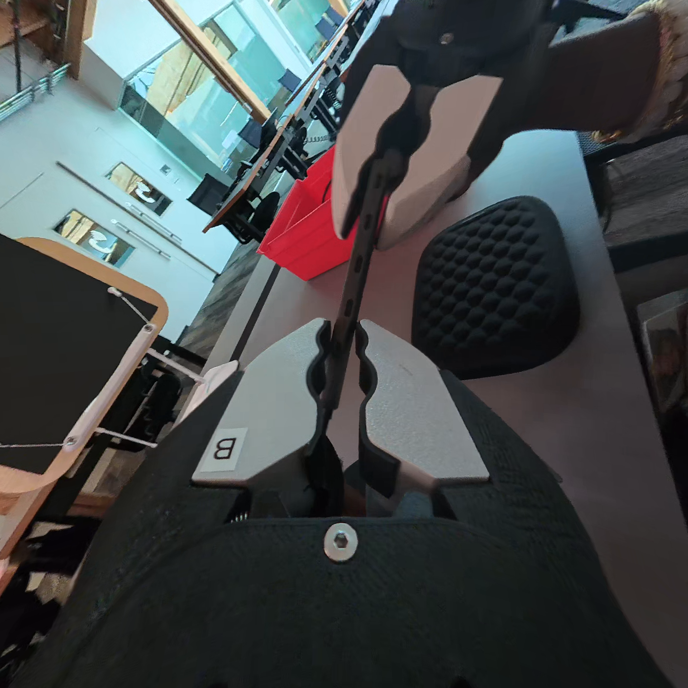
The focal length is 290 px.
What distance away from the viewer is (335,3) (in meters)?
4.800

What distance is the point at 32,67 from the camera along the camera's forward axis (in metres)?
3.763

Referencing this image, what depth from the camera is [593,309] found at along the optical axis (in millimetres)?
194

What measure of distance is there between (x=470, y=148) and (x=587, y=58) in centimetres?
13.9

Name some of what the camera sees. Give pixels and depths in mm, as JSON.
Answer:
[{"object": "grey table", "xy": [540, 428], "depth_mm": 181}]

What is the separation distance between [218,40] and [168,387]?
6102 mm

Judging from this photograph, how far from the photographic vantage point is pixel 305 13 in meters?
4.872

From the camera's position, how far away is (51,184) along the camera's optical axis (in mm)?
3737

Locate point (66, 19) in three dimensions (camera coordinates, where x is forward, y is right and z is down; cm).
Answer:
(351.3, -337.3, -394.8)

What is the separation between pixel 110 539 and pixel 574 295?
258 millimetres

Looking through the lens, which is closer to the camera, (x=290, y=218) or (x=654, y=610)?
(x=654, y=610)

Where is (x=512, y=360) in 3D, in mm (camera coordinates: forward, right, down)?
(202, 118, 11)

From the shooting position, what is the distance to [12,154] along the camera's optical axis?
3.519 m

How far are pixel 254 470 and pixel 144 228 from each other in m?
5.642

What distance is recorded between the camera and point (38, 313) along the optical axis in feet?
1.419

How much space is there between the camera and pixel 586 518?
0.148 meters

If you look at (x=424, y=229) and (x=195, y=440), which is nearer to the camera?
(x=195, y=440)
